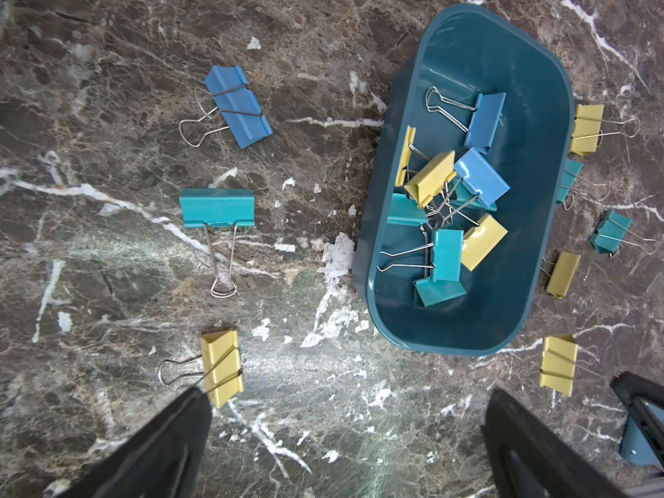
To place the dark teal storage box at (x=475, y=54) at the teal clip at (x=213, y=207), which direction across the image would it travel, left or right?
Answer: Left
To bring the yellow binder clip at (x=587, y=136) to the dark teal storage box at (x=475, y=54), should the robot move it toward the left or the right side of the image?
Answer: Left
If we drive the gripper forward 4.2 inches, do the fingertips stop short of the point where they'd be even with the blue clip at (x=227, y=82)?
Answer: Yep
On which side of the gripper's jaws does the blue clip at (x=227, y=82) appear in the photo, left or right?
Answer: Left
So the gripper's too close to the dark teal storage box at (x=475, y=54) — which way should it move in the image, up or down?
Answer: Down
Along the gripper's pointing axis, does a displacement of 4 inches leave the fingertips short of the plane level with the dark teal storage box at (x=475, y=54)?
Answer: Yep
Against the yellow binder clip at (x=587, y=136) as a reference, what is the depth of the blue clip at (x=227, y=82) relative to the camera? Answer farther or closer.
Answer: Closer
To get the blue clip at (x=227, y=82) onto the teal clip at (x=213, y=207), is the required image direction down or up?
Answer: Down
